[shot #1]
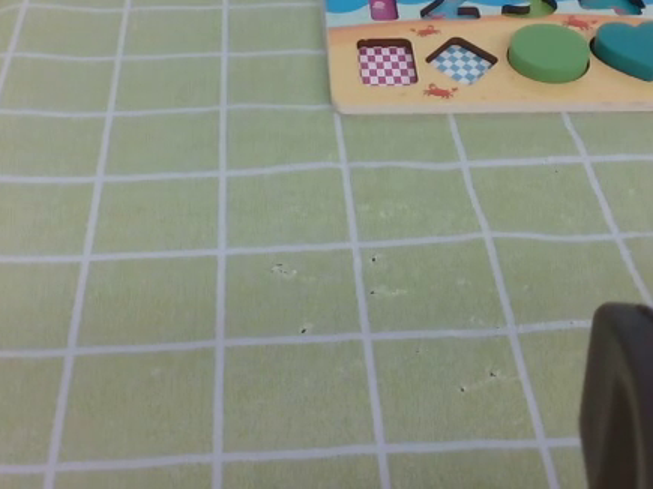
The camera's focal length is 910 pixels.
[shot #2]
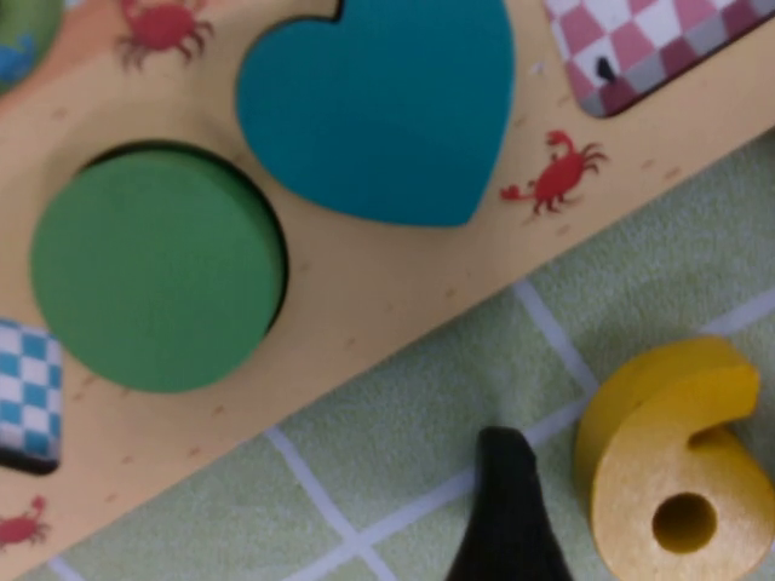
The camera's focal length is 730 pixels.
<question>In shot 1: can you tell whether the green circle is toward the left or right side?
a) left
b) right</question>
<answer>b)</answer>
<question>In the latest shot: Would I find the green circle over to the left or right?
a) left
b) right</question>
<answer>a)</answer>
